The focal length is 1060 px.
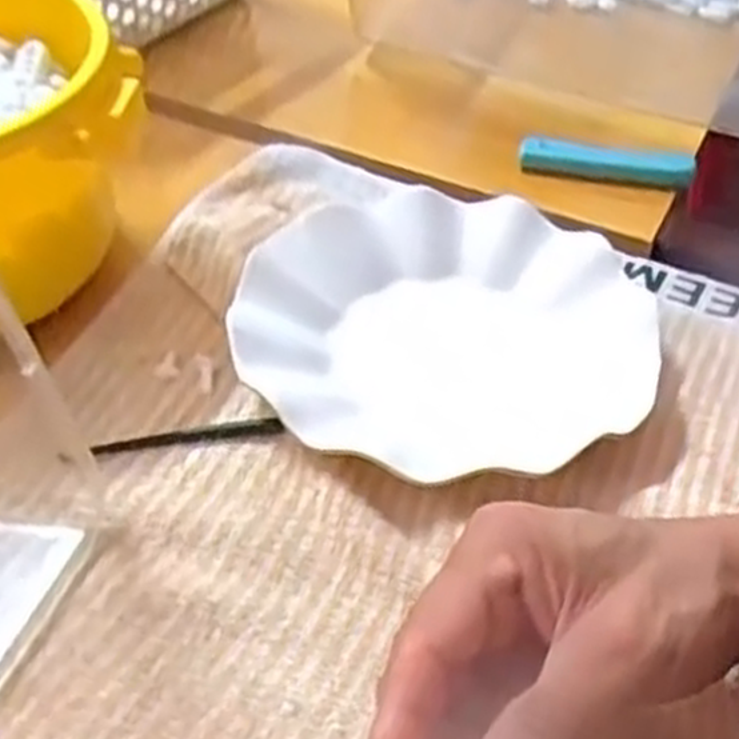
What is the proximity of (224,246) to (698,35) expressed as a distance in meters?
0.392

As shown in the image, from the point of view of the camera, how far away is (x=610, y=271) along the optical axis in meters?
0.505

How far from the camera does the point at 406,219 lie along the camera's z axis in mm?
539

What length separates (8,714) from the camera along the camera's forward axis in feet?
1.161

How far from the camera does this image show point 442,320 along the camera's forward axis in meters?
0.511

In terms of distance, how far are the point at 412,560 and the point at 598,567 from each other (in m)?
0.117

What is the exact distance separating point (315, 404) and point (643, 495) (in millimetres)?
139

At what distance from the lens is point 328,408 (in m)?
0.442

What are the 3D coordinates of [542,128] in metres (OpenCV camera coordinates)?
(0.106, -0.145, 0.661)

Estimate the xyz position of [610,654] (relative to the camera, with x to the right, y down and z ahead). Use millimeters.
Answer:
(64, 76, 272)

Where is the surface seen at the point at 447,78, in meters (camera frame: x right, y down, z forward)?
(0.050, -0.177, 0.678)

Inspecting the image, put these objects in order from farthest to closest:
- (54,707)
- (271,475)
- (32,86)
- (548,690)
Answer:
(32,86) > (271,475) > (54,707) > (548,690)

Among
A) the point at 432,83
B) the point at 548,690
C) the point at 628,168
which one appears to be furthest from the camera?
the point at 432,83

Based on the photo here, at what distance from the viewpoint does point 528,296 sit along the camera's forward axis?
512 millimetres

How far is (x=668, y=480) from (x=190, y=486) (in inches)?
7.60

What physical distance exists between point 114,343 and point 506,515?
0.808 feet

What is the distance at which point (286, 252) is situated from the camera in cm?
50.3

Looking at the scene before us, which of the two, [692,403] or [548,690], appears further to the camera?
[692,403]

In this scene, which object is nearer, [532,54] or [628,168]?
[628,168]

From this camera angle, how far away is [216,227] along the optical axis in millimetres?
544

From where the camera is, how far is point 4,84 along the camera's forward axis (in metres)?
0.507

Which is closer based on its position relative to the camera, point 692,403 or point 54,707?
point 54,707

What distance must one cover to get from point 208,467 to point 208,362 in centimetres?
5.7
